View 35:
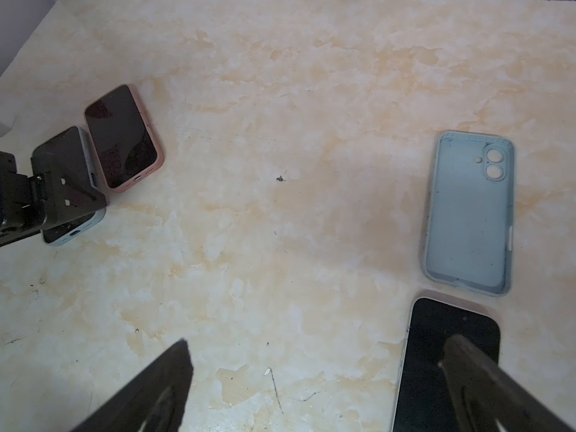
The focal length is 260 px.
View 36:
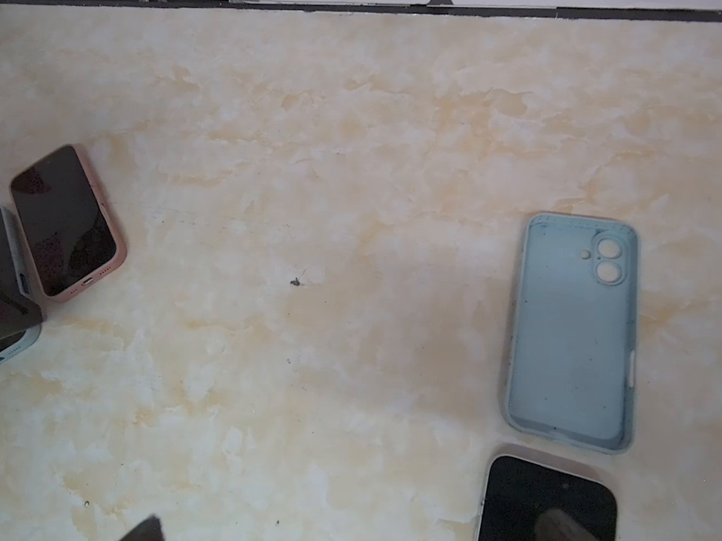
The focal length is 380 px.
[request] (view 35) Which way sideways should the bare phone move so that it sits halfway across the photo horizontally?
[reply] left
